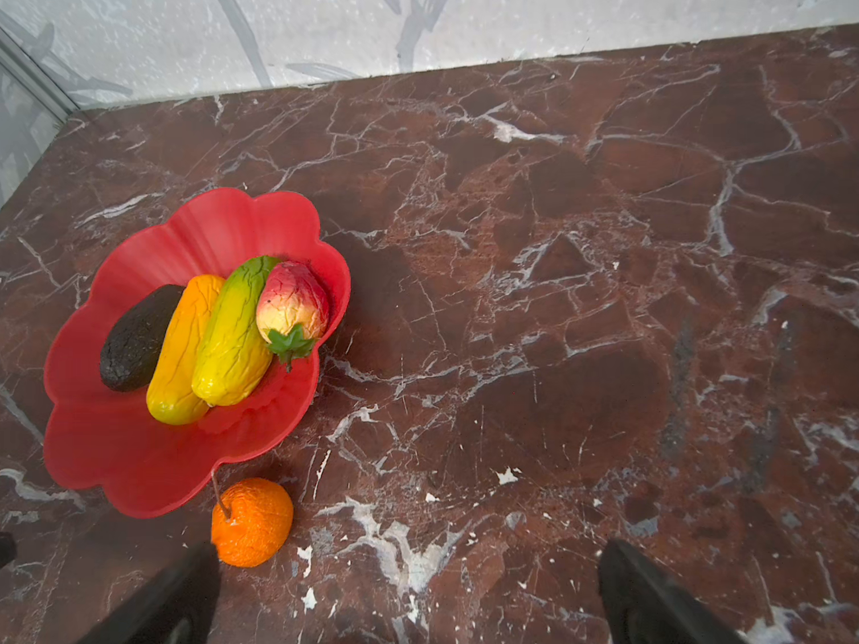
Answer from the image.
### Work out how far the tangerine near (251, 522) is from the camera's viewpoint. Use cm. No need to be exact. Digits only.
23

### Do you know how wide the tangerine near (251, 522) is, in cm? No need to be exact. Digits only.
5

